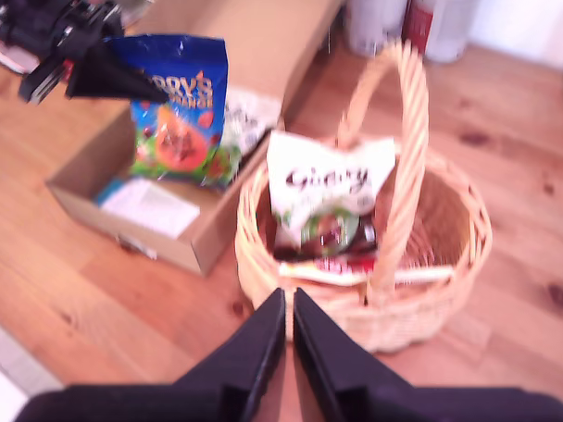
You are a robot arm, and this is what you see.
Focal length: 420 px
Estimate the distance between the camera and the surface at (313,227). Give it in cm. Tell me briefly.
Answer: Somewhere near 38 cm.
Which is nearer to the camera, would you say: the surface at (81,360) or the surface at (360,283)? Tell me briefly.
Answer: The surface at (360,283) is in front.
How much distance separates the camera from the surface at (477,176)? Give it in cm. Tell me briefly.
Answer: Maybe 53 cm.
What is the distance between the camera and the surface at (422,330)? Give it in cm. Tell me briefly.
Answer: Estimated at 35 cm.
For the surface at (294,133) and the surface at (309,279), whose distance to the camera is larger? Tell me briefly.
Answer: The surface at (294,133) is more distant.
